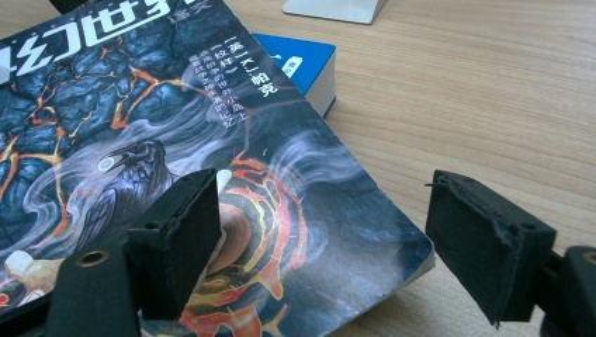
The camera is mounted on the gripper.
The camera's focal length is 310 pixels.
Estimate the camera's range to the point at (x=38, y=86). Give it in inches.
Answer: That's 6.7 in.
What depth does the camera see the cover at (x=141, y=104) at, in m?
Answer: About 0.146 m.
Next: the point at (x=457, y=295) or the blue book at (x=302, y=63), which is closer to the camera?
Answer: Closer: the point at (x=457, y=295)
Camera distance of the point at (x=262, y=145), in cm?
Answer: It's about 11.1 cm away.
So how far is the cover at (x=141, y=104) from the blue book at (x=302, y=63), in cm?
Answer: Around 8.2 cm.
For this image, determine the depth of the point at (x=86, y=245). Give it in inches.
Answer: 3.7 in, roughly.
